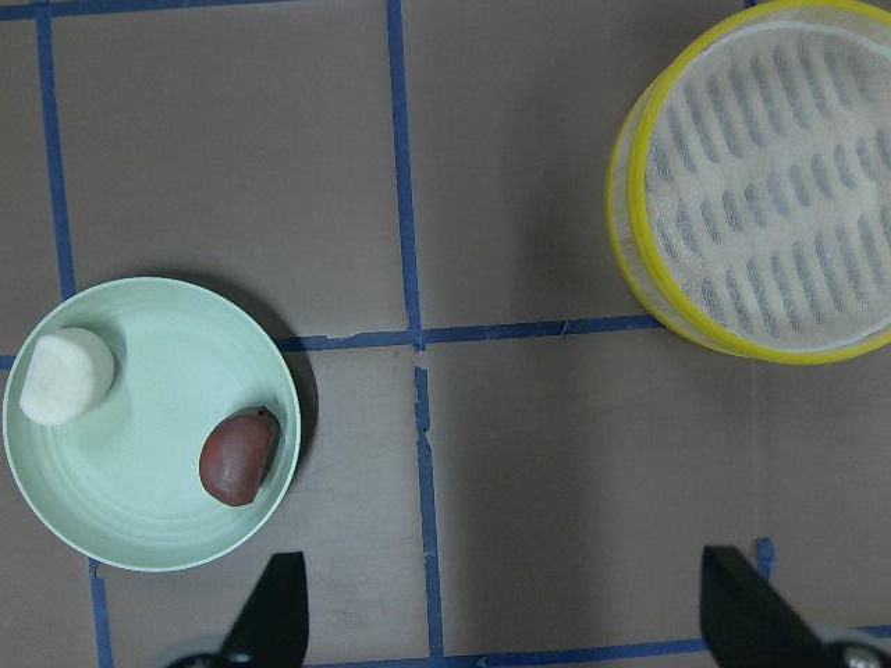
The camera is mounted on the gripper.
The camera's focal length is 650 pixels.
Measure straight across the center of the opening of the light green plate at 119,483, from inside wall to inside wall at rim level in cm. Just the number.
18.8
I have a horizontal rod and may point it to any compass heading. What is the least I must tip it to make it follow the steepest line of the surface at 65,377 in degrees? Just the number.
14
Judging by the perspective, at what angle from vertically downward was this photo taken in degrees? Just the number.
3
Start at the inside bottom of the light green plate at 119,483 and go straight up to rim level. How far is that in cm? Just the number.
2.2
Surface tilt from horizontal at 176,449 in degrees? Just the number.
1
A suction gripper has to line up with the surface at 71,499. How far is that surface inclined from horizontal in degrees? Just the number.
33
